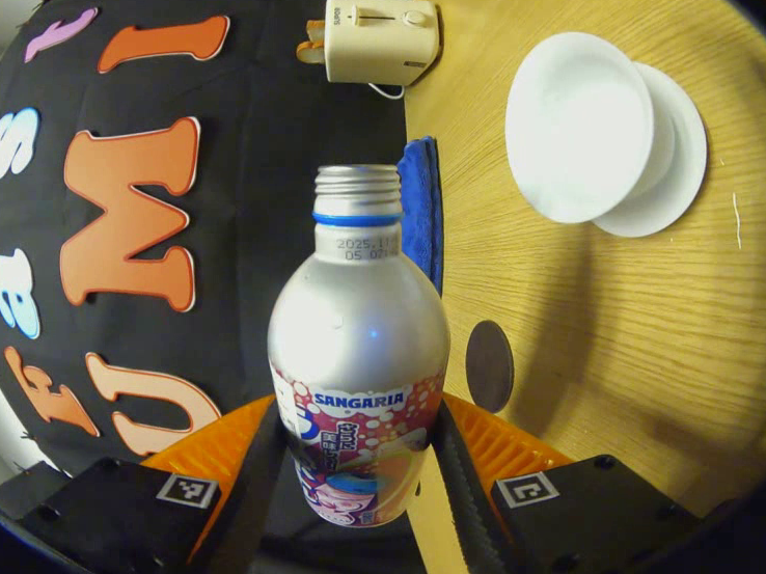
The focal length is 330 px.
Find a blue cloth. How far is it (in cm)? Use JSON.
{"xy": [418, 166], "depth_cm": 41.4}
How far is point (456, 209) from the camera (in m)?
0.35
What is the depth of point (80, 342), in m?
0.50
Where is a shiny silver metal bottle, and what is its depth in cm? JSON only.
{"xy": [358, 329], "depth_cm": 9.0}
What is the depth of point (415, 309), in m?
0.10
